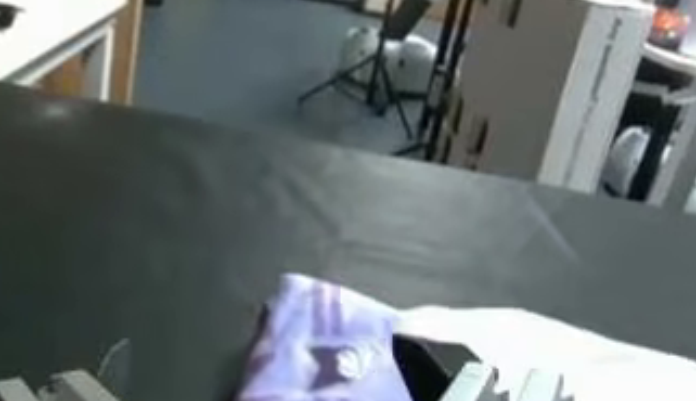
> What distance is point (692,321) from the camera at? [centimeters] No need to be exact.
Approximately 47 centimeters
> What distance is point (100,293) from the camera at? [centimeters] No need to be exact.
Approximately 36 centimeters
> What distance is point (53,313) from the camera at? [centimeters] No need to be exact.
Approximately 33 centimeters
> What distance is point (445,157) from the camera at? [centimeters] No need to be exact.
Approximately 205 centimeters
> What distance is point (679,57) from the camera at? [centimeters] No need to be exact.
Approximately 141 centimeters
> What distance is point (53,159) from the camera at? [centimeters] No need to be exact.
Approximately 48 centimeters
